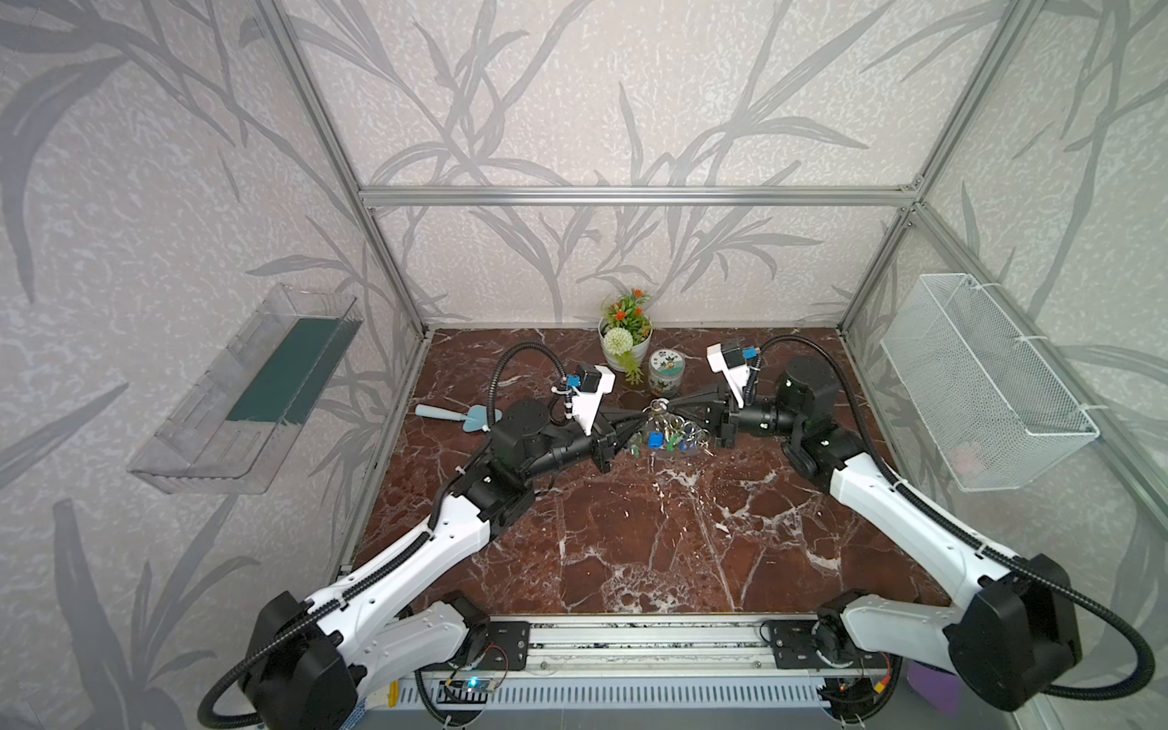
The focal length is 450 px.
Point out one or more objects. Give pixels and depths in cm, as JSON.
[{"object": "round green tin can", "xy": [666, 365], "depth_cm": 104.0}, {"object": "white wire mesh basket", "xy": [990, 433], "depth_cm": 78.4}, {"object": "green circuit board", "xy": [451, 691], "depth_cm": 73.0}, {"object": "aluminium base rail", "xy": [583, 648], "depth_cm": 76.0}, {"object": "potted flower plant", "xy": [625, 328], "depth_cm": 102.6}]
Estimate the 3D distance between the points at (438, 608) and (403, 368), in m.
0.741
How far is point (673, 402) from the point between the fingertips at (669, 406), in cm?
1.0
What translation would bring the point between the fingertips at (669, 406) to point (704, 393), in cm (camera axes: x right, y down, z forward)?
5.0, -2.1, -1.8
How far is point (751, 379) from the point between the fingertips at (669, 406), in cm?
13.0
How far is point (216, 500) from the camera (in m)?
0.647
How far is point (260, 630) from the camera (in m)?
0.410
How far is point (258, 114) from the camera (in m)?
0.725
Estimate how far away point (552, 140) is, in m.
0.904
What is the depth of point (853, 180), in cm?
97.3
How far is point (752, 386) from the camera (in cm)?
62.6
